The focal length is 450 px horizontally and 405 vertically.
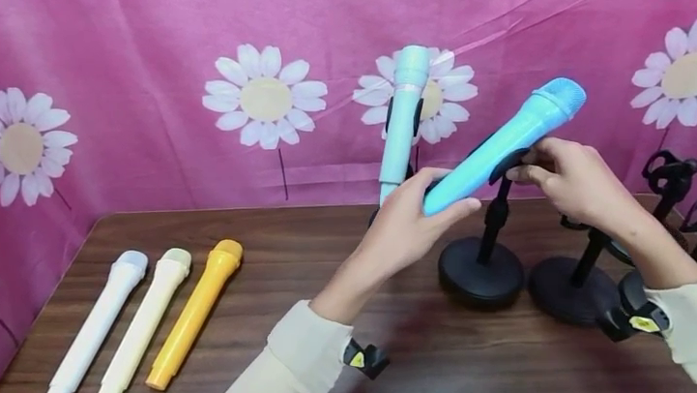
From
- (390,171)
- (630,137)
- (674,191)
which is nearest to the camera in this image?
(390,171)

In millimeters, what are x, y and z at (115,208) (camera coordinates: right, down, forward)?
(-419, 24, 790)

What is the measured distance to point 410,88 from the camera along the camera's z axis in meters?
0.551

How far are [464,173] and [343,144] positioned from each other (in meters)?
0.298

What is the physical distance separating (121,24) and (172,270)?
1.271 ft

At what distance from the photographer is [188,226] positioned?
786 millimetres

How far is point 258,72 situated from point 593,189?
45.6 cm

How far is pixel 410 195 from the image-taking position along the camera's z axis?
455mm

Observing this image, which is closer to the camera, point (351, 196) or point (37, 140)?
point (37, 140)

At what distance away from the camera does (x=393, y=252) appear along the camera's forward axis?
16.99 inches

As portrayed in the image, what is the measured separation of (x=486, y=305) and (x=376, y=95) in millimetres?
368

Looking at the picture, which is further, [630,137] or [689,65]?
[630,137]

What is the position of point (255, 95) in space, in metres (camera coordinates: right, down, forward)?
(-0.141, -0.168, 0.651)

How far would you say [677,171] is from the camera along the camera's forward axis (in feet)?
1.931

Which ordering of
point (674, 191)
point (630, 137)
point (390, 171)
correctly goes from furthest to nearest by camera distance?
point (630, 137) → point (674, 191) → point (390, 171)

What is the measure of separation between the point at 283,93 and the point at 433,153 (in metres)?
0.279

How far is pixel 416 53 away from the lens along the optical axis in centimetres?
55.9

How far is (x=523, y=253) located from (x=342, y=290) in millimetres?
359

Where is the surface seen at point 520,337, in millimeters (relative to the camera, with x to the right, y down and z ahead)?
(221, 198, 606)

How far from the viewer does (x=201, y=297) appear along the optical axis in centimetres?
63.9

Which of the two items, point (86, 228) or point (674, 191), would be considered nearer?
point (674, 191)

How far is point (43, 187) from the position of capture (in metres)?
0.653

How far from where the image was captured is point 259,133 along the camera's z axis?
2.286 feet
